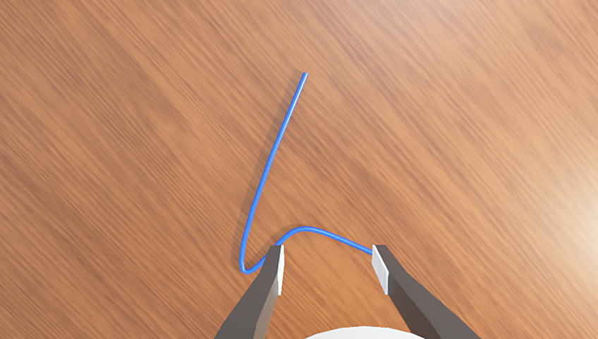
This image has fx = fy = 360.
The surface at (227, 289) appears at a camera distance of 28.2 cm.
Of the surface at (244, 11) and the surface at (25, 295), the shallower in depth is the surface at (244, 11).
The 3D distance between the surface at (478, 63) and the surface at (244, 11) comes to 16.2 cm.
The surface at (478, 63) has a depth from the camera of 24.5 cm.
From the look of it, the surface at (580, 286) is 26.8 cm from the camera.
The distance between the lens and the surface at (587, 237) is 26.2 cm.
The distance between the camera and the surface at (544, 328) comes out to 27.5 cm.
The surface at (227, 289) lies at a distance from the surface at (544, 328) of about 24.2 cm.
